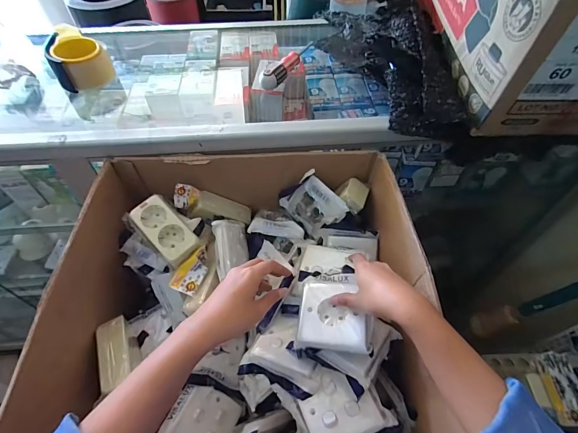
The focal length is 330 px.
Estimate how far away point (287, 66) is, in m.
0.60
